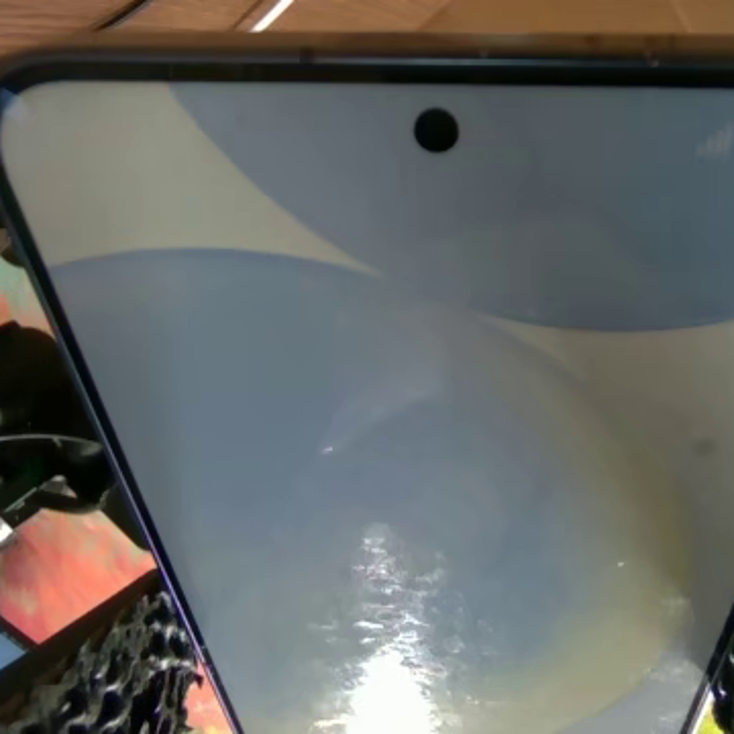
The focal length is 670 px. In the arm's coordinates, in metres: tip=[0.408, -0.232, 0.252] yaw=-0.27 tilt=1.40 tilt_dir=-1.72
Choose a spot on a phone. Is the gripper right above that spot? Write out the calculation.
Phone: pixel (459, 282)
Going straight down, the gripper lands at: (458, 602)
Gap right in the picture ≈ 0.027 m
Gap up in the picture ≈ 0.026 m
Picture right, in the arm's axes = (cos(yaw), sin(yaw)) = (cos(-0.27), sin(-0.27)) = (0.964, -0.267)
Picture up, in the arm's axes = (-sin(yaw), cos(yaw)) = (0.267, 0.964)
Move = gap right * picture right + gap up * picture up = 0.027 * (0.964, -0.267) + 0.026 * (0.267, 0.964) = (0.033, 0.018) m
Target = tip + move = (0.408, -0.232) + (0.033, 0.018) = (0.441, -0.214) m
Length of the move = sqrt(0.033^2 + 0.018^2) = 0.038 m
Lined up (within 0.02 m)? 0.038 >= 0.02, so no
